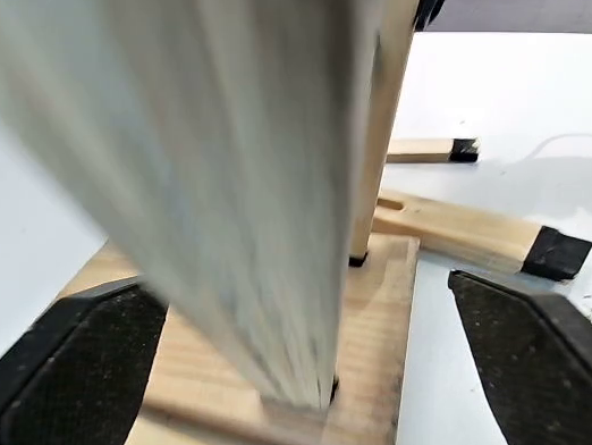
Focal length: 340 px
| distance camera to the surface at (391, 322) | 19 cm. |
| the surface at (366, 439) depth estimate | 15 cm. |
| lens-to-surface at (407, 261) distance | 22 cm. |
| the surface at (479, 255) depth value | 22 cm. |
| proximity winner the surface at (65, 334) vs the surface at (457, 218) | The surface at (65, 334). |
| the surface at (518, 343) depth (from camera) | 7 cm. |
